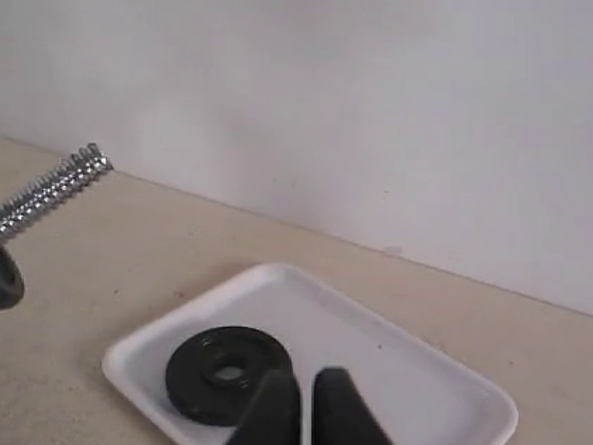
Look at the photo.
[request] what depth is the point at 4,76 at
[reply] Looks like 0.791 m.
[request] What is the distance between the camera and the point at 31,242?
[reply] Roughly 0.677 m from the viewpoint.
[request] Give me the range from the camera to the point at 289,187.
[reply] 0.690 m or so.
[request] How far are the point at 31,242 and the point at 323,142 from each other?
[reply] Around 0.296 m.
[request] Along the viewing direction, how far away is the point at 251,37?
[reply] Somewhere near 0.614 m.
